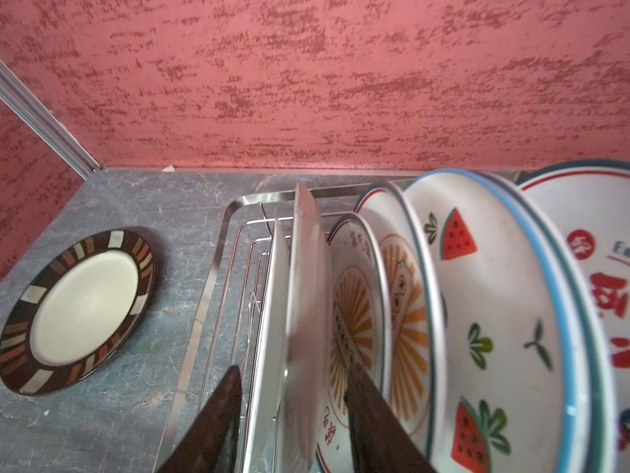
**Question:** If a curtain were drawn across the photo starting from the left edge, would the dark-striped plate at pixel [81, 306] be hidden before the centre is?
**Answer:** Yes

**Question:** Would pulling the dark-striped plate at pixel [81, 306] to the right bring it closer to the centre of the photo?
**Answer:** Yes

